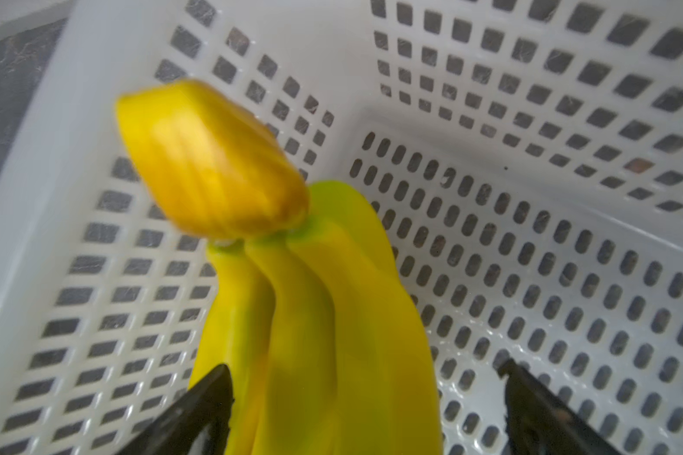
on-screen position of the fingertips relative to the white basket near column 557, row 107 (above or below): Below.
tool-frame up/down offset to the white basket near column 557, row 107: 7.3 cm up.
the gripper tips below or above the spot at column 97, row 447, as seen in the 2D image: Above.
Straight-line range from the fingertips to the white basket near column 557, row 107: 10.3 cm.
